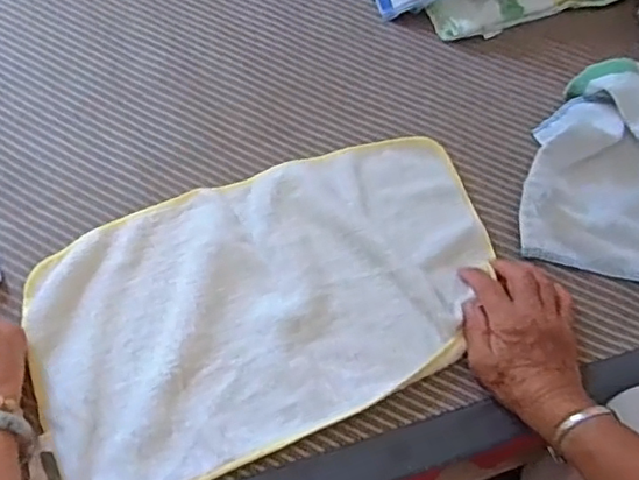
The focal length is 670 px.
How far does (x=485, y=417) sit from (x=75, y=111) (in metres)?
0.505

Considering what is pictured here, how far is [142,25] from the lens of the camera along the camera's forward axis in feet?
2.494

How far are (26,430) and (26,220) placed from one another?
9.19 inches

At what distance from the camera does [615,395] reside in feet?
2.102

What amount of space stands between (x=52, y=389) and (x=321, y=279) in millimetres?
253

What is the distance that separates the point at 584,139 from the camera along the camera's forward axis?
0.688 meters

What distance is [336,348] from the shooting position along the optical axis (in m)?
0.601

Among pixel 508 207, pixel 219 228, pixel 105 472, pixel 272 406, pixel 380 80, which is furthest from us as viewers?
pixel 380 80

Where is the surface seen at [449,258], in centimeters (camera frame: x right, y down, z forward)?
(12.3, 1.7, 66.1)

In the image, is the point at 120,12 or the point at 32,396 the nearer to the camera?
the point at 32,396

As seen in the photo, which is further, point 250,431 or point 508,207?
point 508,207

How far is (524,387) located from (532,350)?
3.2cm

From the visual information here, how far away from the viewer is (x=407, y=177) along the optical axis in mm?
693

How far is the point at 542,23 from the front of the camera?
0.824 meters

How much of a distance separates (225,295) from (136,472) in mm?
169

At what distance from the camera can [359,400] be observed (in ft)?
1.913

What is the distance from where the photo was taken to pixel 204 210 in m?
0.635

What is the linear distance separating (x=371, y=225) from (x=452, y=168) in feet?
0.363

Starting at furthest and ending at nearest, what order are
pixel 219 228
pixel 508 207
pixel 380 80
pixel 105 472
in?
pixel 380 80, pixel 508 207, pixel 219 228, pixel 105 472

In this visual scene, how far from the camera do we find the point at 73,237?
62.0cm

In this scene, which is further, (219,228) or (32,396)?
(219,228)

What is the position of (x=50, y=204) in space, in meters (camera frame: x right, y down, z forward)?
(-0.264, -0.035, 0.637)

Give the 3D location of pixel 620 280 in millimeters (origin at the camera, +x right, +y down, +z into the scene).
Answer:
(284, 38, 671)
